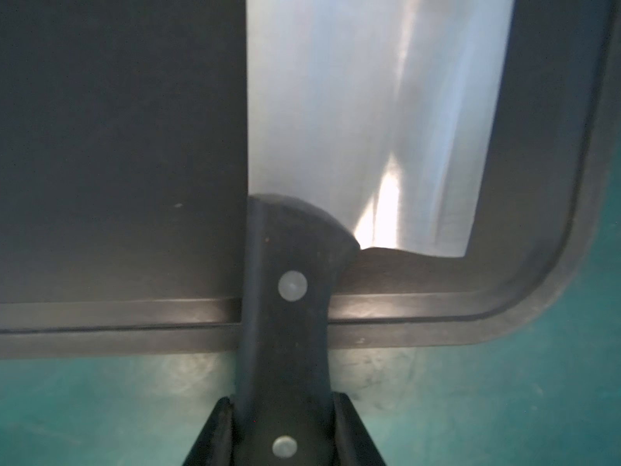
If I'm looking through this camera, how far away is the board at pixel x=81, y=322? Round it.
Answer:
~4 inches.
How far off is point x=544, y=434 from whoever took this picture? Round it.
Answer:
~5 inches.
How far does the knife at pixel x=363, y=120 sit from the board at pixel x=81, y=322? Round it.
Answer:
~5 inches.
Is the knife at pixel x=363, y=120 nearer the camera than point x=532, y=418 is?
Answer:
Yes.
